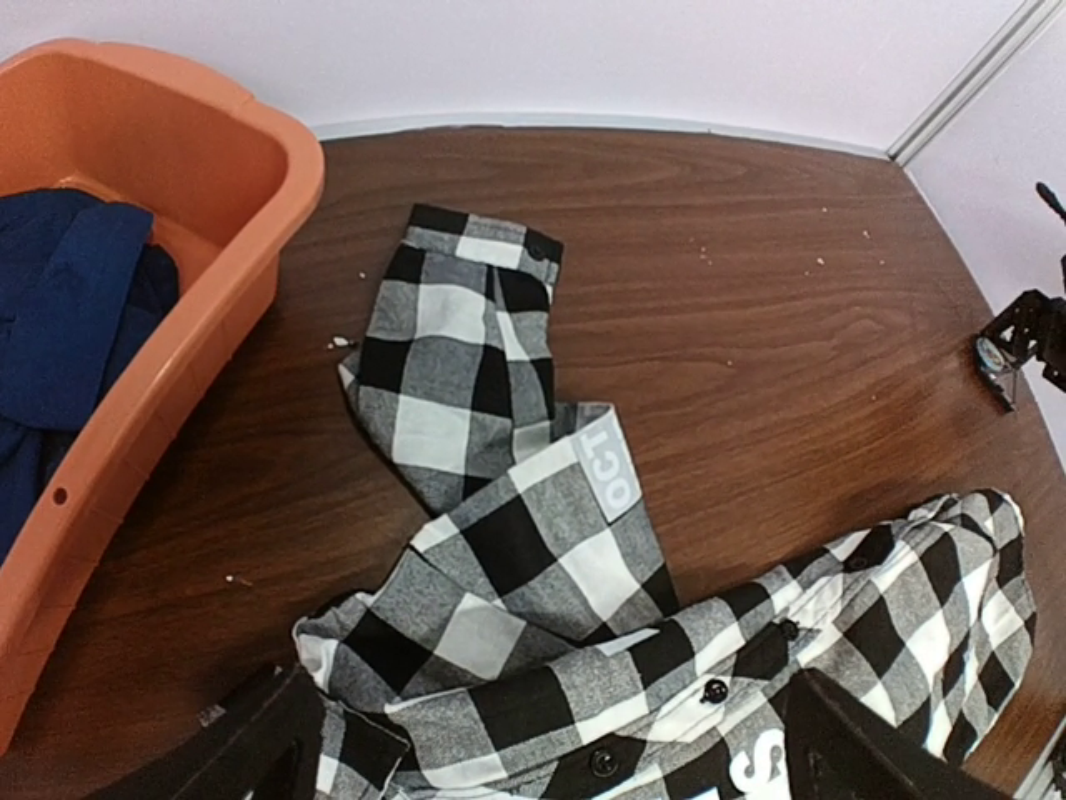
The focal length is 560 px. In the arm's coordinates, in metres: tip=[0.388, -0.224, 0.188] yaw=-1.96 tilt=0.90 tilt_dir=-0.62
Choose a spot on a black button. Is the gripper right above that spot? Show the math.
Black button: at (717, 690)
Spot straight below the gripper: (461, 683)
Offset right in the picture ≈ 0.122 m
Offset up in the picture ≈ -0.006 m
Picture right, in the arm's axes = (cos(yaw), sin(yaw)) = (cos(-1.96), sin(-1.96)) = (-0.379, -0.925)
Picture up, in the arm's axes = (-sin(yaw), cos(yaw)) = (0.925, -0.379)
Move = offset right × picture right + offset up × picture up = 0.122 × (-0.379, -0.925) + (-0.006) × (0.925, -0.379) = (-0.052, -0.111) m
New position = tip + move = (0.388, -0.224) + (-0.052, -0.111) = (0.336, -0.335) m
Distance to move = √((-0.052)² + (-0.111)²) = 0.123 m
Lined up (within 0.02 m)? 0.123 ≥ 0.02, so no
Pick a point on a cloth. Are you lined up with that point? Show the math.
Cloth: at (557, 632)
Spot straight below the gripper: (461, 683)
Offset right in the picture ≈ 0.048 m
Offset up in the picture ≈ 0.025 m
Picture right, in the arm's axes = (cos(yaw), sin(yaw)) = (cos(-1.96), sin(-1.96)) = (-0.379, -0.925)
Picture up, in the arm's axes = (-sin(yaw), cos(yaw)) = (0.925, -0.379)
Move = offset right × picture right + offset up × picture up = 0.048 × (-0.379, -0.925) + 0.025 × (0.925, -0.379) = (0.005, -0.054) m
New position = tip + move = (0.388, -0.224) + (0.005, -0.054) = (0.393, -0.278) m
Distance to move = √(0.005² + (-0.054)²) = 0.054 m
Lined up (within 0.02 m)? 0.054 ≥ 0.02, so no
